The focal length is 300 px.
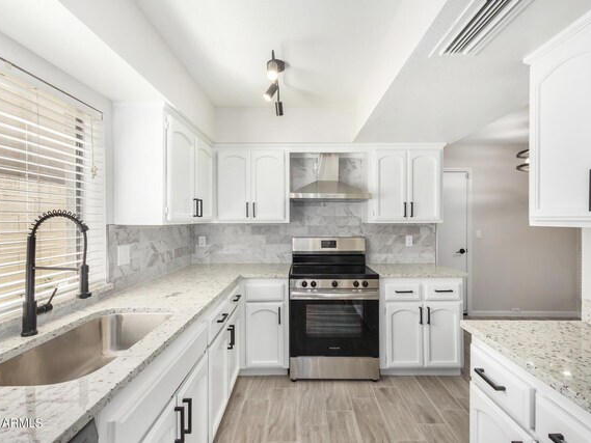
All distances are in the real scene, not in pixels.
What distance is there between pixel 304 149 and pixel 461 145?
2550mm

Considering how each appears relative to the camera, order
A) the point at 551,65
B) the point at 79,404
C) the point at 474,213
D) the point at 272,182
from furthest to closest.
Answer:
the point at 474,213 → the point at 272,182 → the point at 551,65 → the point at 79,404

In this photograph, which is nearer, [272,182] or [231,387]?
[231,387]

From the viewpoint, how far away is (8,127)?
4.06ft

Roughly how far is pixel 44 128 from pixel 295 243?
213 centimetres

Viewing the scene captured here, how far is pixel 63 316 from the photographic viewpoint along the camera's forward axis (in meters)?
1.47

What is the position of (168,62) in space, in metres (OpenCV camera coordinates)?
(-0.78, -0.98, 1.86)

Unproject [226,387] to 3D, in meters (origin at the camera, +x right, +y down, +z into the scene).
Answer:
(-0.48, 1.16, 2.11)

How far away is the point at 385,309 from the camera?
2570 millimetres

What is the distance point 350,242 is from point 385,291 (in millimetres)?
660

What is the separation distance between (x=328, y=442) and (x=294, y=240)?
5.62 ft

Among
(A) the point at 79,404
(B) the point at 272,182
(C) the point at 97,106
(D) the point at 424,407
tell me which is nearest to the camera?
(A) the point at 79,404

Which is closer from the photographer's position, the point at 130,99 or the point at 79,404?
the point at 79,404

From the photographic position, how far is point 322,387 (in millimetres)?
2441

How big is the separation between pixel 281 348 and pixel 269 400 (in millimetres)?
418

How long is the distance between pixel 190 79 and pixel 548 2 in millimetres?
2092

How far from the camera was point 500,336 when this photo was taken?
45.8 inches

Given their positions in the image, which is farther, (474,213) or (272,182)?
(474,213)

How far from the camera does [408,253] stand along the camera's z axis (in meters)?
3.16

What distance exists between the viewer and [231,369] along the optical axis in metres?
2.23

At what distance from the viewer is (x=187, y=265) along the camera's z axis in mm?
3086

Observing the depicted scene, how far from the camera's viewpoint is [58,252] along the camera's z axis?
1.61 meters

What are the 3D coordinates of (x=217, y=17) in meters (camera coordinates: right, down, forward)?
(-0.41, -1.08, 1.58)
